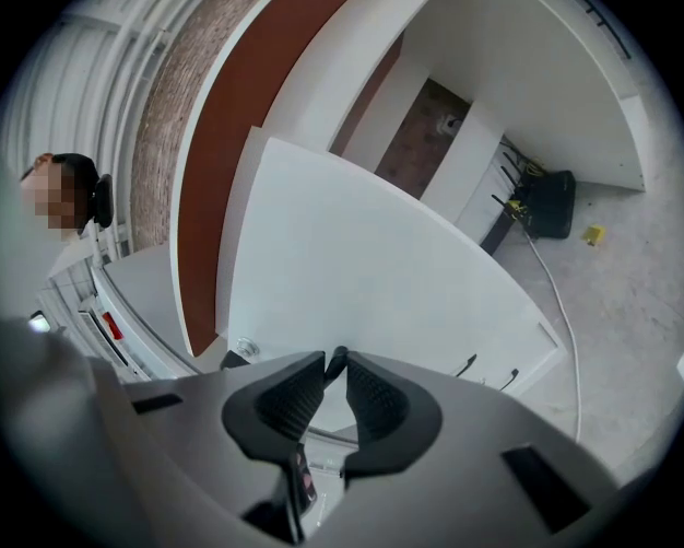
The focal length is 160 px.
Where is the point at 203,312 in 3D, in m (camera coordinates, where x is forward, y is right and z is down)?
(0.190, -0.195, 0.054)

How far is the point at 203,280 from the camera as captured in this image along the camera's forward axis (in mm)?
167

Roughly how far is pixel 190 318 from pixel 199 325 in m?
0.032

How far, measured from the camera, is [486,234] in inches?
21.42

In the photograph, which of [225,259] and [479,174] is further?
[479,174]

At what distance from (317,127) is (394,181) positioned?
0.513 m

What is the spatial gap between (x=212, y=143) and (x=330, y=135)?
101mm

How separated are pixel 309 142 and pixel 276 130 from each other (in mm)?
36

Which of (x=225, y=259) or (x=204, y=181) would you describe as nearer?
(x=204, y=181)

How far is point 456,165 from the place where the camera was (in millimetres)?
427

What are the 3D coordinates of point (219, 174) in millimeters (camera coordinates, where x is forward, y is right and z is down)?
(116, -112, -91)

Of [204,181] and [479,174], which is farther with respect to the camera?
[479,174]

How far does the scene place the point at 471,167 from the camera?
42.0 cm

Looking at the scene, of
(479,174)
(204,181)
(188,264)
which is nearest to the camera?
(204,181)

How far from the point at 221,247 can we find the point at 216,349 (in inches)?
18.62

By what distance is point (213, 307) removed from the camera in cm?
21.2

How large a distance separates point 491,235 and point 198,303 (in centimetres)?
91.1

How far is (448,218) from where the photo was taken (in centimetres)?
50.5

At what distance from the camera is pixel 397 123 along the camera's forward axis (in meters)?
0.445

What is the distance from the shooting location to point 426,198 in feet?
1.601

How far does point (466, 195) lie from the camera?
46.3 centimetres

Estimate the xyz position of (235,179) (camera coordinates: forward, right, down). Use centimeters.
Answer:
(13.8, -10.9, -9.6)

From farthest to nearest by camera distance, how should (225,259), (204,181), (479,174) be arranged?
(479,174) > (225,259) > (204,181)
